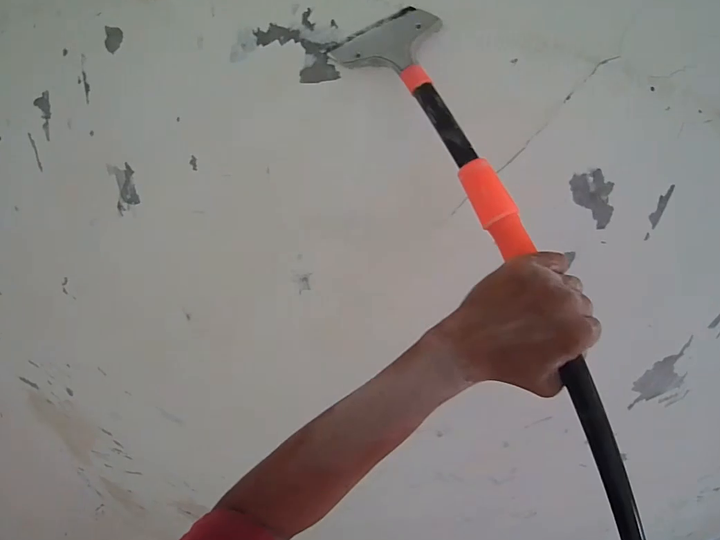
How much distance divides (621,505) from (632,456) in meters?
0.538

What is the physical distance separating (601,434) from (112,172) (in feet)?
1.980

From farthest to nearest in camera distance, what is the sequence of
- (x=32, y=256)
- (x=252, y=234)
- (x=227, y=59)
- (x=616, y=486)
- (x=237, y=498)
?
(x=32, y=256), (x=252, y=234), (x=227, y=59), (x=237, y=498), (x=616, y=486)

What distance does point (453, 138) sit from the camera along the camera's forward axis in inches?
12.38

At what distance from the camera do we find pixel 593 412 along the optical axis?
27.1 cm

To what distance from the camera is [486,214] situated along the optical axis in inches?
12.15

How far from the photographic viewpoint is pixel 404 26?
1.082ft

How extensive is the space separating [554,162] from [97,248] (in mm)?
625

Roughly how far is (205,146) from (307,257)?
178mm

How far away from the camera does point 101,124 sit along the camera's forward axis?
0.442 meters

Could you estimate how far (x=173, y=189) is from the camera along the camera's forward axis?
0.484 m

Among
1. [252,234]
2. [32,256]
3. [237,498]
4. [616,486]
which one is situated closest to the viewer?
[616,486]

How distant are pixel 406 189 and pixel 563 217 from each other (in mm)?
175

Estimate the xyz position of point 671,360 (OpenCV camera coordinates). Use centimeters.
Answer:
(47.7, 13.8, 51.4)

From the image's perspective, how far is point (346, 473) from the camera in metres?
0.320

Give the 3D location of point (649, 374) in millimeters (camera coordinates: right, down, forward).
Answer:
(448, 162, 534)

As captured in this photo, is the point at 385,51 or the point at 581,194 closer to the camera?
the point at 385,51

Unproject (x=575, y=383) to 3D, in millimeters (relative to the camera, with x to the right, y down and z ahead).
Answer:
(160, 84, 280)

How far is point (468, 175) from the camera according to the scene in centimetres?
31.0

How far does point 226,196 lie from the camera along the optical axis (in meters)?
0.477

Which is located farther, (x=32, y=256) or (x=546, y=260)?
(x=32, y=256)

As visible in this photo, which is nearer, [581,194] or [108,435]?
[581,194]

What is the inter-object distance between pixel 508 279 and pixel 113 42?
47.8 centimetres
